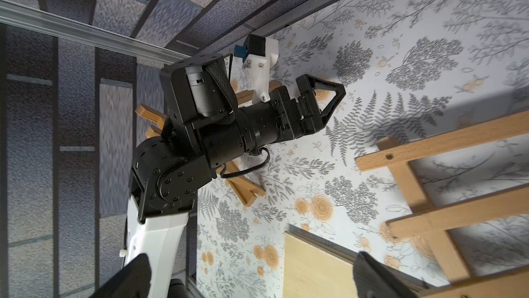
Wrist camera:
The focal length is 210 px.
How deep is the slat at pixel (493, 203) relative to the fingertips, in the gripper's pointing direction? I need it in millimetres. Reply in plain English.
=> The gripper's remaining advance to be level with the slat at pixel (493, 203) is 91 millimetres.
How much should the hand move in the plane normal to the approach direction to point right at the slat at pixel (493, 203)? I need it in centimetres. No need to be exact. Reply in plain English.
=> The alignment correction needed for the slat at pixel (493, 203) in the tool frame is 23 centimetres right and 4 centimetres down.
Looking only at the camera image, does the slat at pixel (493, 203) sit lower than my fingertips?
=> No.
